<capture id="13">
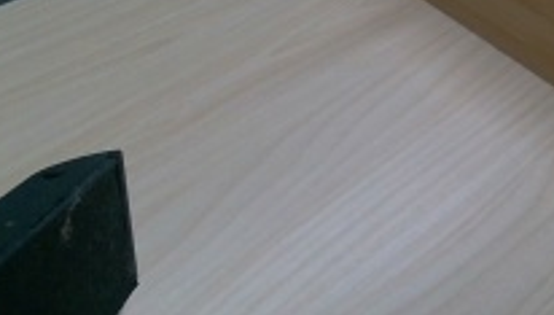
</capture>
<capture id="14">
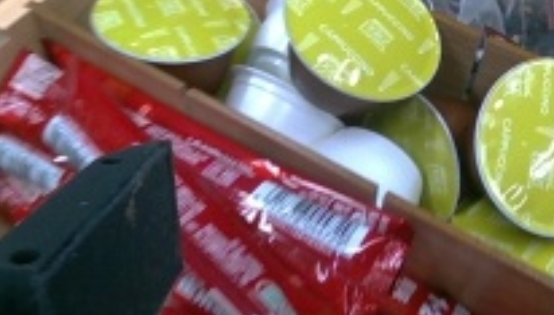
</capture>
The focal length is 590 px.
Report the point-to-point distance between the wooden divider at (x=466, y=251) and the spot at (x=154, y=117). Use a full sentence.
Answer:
The direct distance between the wooden divider at (x=466, y=251) and the spot at (x=154, y=117) works out to 10.6 centimetres.
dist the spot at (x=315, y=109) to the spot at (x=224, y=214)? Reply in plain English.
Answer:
Straight-line distance, the spot at (x=315, y=109) to the spot at (x=224, y=214): 6.0 centimetres.
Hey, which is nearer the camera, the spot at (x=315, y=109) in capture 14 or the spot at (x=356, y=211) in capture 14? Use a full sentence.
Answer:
Between the spot at (x=315, y=109) in capture 14 and the spot at (x=356, y=211) in capture 14, the one more in the foreground is the spot at (x=356, y=211) in capture 14.
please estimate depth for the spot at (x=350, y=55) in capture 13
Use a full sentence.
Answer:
The depth of the spot at (x=350, y=55) in capture 13 is 34.7 centimetres.
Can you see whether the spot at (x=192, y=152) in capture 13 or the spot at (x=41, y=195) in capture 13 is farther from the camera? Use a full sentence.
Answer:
Between the spot at (x=41, y=195) in capture 13 and the spot at (x=192, y=152) in capture 13, the one that lies farther from the camera is the spot at (x=192, y=152) in capture 13.
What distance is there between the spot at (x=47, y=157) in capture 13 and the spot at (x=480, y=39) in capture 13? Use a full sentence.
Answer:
The direct distance between the spot at (x=47, y=157) in capture 13 and the spot at (x=480, y=39) in capture 13 works out to 25.3 centimetres.
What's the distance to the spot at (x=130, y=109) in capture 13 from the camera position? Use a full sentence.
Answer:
In camera coordinates, the spot at (x=130, y=109) in capture 13 has a depth of 34.2 centimetres.
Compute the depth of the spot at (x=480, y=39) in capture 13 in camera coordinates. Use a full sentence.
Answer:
The estimated depth of the spot at (x=480, y=39) in capture 13 from the camera is 34.1 centimetres.
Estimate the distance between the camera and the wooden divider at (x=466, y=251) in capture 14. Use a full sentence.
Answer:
Looking through the camera, the wooden divider at (x=466, y=251) in capture 14 is about 15.3 centimetres away.
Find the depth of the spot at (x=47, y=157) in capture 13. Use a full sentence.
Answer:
Relative to the camera, the spot at (x=47, y=157) in capture 13 sits at a depth of 32.7 centimetres.
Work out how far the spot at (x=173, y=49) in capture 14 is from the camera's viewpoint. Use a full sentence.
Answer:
The spot at (x=173, y=49) in capture 14 sits 20.0 centimetres from the camera.
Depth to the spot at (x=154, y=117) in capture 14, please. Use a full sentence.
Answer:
The distance between the lens and the spot at (x=154, y=117) in capture 14 is 19.5 centimetres.
